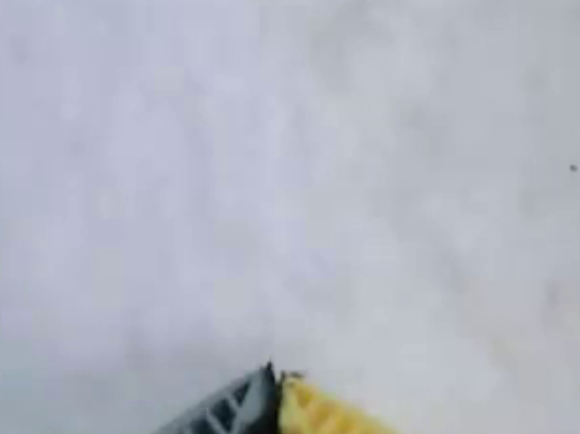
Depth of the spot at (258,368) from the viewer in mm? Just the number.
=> 135
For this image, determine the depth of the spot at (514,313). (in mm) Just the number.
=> 132
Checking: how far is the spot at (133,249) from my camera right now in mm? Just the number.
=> 140
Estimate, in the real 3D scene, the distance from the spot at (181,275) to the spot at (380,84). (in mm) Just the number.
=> 45
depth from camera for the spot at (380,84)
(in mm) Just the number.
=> 139
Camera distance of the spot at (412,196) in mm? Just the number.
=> 136
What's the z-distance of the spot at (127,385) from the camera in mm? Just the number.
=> 137
